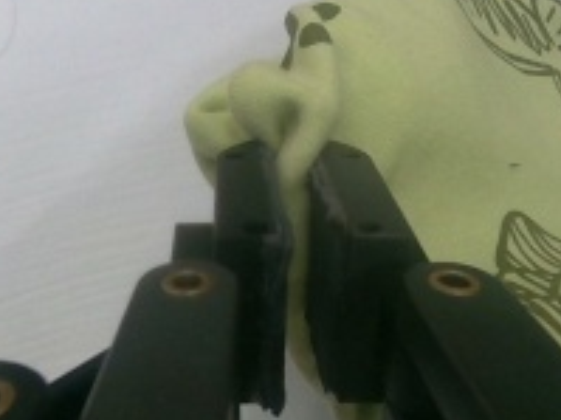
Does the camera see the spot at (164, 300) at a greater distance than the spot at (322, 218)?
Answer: no
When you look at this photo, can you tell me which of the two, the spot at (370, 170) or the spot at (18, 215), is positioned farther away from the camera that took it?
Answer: the spot at (18, 215)
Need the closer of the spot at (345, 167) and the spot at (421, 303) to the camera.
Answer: the spot at (421, 303)
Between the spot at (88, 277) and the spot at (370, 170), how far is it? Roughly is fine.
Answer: 4 inches
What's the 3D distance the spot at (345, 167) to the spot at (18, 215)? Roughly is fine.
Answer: 4 inches
